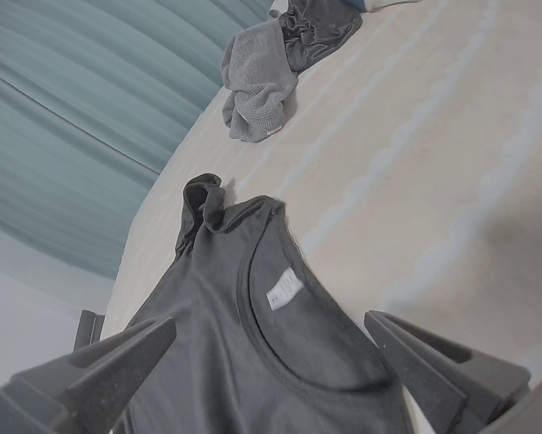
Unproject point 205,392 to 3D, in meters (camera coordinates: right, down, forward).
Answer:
(-0.061, 0.165, 0.155)

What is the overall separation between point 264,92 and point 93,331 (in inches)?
102.49

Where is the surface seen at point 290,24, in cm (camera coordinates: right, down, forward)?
(3.7, -33.3, 28.1)

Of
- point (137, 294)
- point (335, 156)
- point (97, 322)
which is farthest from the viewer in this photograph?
point (97, 322)

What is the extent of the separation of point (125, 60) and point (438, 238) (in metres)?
1.63

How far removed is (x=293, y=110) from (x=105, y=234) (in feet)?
7.06

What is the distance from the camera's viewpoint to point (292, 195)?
20.2 centimetres

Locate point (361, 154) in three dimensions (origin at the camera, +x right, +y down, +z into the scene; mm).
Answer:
(76, -52, 162)

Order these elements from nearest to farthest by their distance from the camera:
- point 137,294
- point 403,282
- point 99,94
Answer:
point 403,282 → point 137,294 → point 99,94

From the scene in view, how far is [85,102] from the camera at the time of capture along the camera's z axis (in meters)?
0.98

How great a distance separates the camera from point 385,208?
0.13 meters

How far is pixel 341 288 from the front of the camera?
0.13 metres

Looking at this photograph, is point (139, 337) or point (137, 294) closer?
point (139, 337)

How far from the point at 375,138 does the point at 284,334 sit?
170 mm

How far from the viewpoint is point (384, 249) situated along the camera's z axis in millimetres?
120

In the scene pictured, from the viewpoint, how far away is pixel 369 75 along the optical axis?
19.1cm

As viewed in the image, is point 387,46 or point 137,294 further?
point 137,294

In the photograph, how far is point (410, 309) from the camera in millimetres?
95

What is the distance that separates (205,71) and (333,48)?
121.9 centimetres

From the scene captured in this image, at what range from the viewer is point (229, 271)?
212mm

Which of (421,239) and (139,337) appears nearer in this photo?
(139,337)

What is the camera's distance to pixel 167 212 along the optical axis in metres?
0.55

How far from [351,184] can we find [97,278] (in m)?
2.85
